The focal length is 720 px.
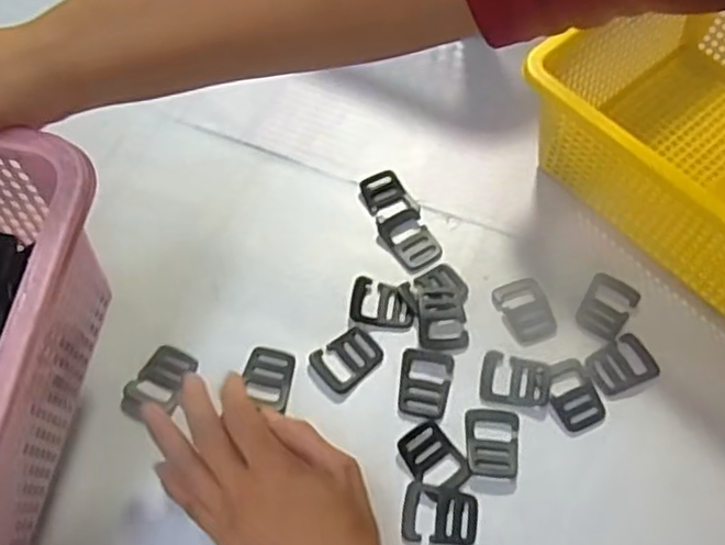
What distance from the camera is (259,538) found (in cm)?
34.9

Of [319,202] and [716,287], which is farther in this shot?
[319,202]

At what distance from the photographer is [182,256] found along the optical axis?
494 mm

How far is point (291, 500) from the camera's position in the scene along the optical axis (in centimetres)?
34.9

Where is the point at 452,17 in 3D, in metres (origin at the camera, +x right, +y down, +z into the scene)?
(0.036, -0.103, 0.289)

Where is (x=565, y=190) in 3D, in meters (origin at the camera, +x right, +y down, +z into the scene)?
(0.151, -0.061, 0.532)

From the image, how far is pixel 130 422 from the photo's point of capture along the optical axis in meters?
0.445

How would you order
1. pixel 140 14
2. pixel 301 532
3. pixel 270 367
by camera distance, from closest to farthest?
pixel 140 14
pixel 301 532
pixel 270 367

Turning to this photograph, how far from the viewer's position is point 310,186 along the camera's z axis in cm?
53.2

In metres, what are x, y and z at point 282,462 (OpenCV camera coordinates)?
(-0.040, 0.096, 0.363)

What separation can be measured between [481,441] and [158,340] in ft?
0.709

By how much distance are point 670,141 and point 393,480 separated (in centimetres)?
34.8

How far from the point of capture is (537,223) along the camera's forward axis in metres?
0.520

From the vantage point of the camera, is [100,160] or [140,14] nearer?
[140,14]

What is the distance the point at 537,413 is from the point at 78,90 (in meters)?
0.321

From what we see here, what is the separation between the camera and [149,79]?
12.35 inches

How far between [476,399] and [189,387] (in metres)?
0.178

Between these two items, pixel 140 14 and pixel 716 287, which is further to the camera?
pixel 716 287

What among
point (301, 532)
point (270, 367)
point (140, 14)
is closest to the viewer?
point (140, 14)

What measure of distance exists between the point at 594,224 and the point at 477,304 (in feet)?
0.377

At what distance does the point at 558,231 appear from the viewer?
1.705 feet

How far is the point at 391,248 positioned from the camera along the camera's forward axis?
1.670ft

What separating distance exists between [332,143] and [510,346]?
0.209 m
